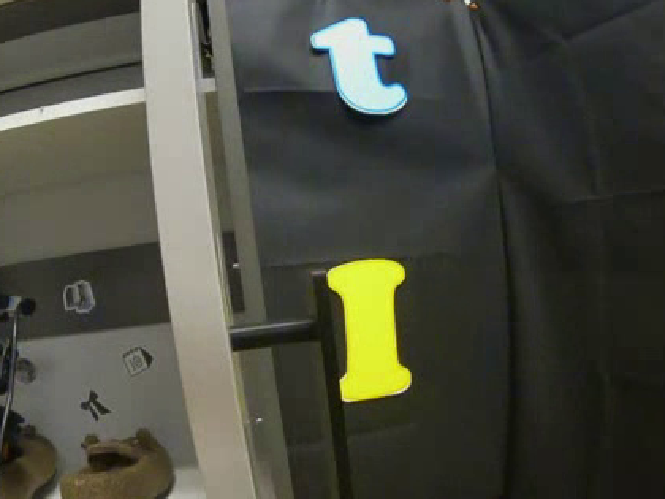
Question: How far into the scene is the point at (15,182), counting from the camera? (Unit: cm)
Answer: ~55.5 cm

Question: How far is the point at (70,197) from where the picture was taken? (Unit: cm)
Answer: ~64.2 cm

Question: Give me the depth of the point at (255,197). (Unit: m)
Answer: ~0.985 m

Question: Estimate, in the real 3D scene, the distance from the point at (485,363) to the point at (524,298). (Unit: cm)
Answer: ~18.5 cm

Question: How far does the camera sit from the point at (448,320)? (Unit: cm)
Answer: ~106.1 cm

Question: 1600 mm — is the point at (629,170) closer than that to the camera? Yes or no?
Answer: yes

